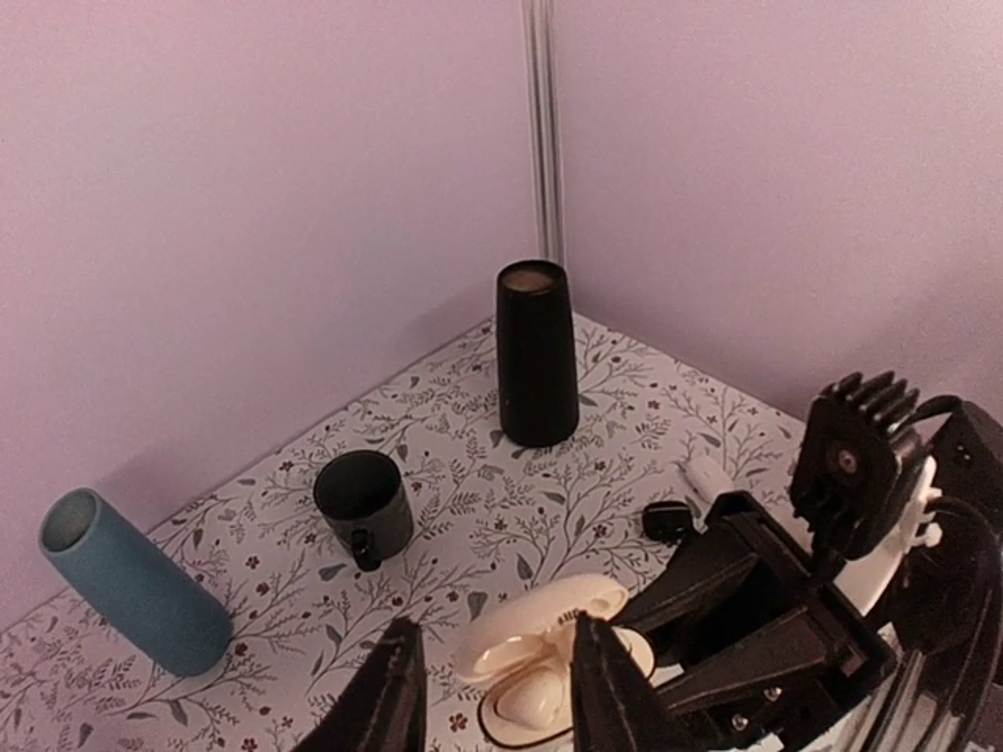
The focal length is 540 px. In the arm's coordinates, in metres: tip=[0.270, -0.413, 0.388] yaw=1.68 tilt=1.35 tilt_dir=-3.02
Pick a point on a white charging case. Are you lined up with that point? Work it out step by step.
White charging case: pixel (513, 650)
Going straight down, the gripper lands at: (507, 704)
Offset right in the picture: about 0.002 m
Offset up in the picture: about 0.014 m
Picture right, in the arm's axes = (cos(yaw), sin(yaw)) = (cos(1.68), sin(1.68)) = (-0.109, 0.994)
Picture up, in the arm's axes = (-sin(yaw), cos(yaw)) = (-0.994, -0.109)
Move = offset right * picture right + offset up * picture up = 0.002 * (-0.109, 0.994) + 0.014 * (-0.994, -0.109) = (-0.014, 0.000) m
Goal = tip + move = (0.270, -0.413) + (-0.014, 0.000) = (0.256, -0.413) m
Length of the move = sqrt((-0.014)^2 + 0.000^2) = 0.014 m
Lined up (within 0.02 m)? 0.014 < 0.02, so yes
